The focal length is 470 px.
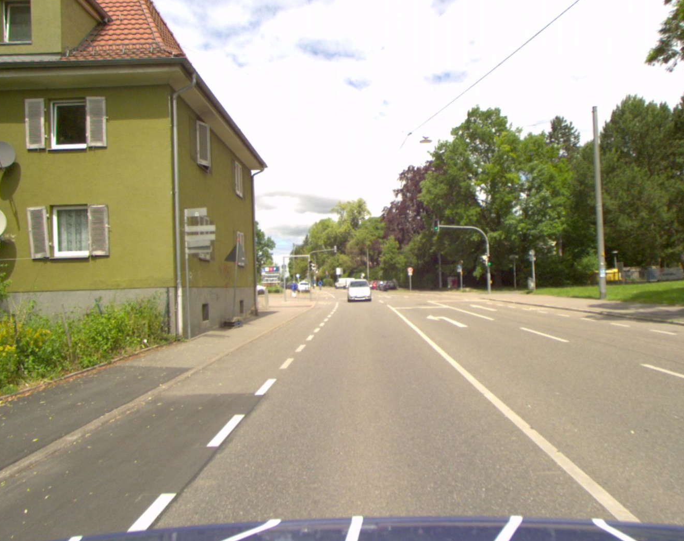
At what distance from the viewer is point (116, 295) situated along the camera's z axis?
12.0 meters

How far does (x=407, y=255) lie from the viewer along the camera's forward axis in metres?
62.9

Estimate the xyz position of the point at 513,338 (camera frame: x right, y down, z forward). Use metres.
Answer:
(4.45, 1.76, 11.94)

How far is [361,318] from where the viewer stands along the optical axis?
775 inches

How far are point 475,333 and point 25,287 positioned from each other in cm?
1189

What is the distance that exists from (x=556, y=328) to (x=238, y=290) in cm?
1122

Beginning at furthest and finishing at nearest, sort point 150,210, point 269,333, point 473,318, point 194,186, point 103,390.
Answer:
point 473,318, point 269,333, point 194,186, point 150,210, point 103,390

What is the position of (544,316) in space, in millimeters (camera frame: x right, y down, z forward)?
(7861, 1802, 17865)

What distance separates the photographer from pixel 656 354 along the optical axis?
29.8ft

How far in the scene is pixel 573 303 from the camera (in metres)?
23.1

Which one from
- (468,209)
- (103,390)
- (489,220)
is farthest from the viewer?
(489,220)

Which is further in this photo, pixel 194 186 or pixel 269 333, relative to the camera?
pixel 269 333

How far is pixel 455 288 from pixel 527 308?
27.4 m

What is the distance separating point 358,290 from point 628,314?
62.1ft

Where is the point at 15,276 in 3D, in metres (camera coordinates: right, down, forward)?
(-8.17, 0.18, 12.09)

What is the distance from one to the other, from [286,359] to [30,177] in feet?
26.6

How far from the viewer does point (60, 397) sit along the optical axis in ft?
23.0

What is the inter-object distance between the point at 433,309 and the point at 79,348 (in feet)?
55.2

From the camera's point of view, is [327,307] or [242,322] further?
[327,307]

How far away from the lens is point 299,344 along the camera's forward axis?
1247 cm

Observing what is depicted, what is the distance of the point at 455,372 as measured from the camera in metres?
7.99

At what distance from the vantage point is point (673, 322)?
548 inches

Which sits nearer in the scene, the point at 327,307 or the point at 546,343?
the point at 546,343
